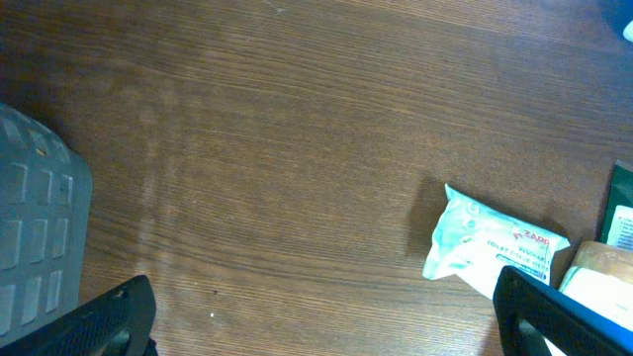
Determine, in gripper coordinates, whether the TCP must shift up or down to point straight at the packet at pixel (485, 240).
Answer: In the gripper frame, pointing straight at the packet at pixel (485, 240) requires the gripper to move down.
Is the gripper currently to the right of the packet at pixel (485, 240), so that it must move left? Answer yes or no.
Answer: no
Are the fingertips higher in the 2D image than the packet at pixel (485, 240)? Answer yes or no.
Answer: No.
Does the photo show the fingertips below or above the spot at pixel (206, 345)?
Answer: The fingertips appear above the spot at pixel (206, 345) in the photo.
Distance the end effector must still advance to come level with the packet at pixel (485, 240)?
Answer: Depth-wise, along the approach, the packet at pixel (485, 240) lies in front of the fingers by 143 mm.
